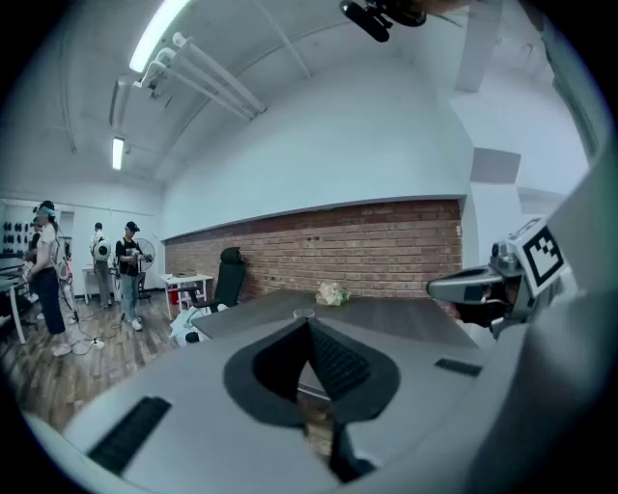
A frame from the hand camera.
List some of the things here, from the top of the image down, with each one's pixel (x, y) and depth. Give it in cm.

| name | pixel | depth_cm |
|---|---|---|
| black office chair | [232, 270] | 136.1 |
| white desk | [179, 282] | 138.0 |

